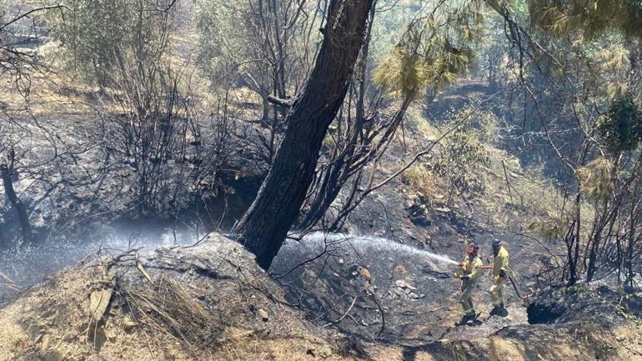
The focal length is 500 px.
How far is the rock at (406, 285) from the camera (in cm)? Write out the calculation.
Edges: (395, 280), (416, 289)
Real size ≈ 37.5 cm
Size in the image = √((416 - 395)² + (289 - 280)²) = 23 px
Distance = focal length · real size / size in the image = 500 · 37.5 / 23 = 815.2 cm
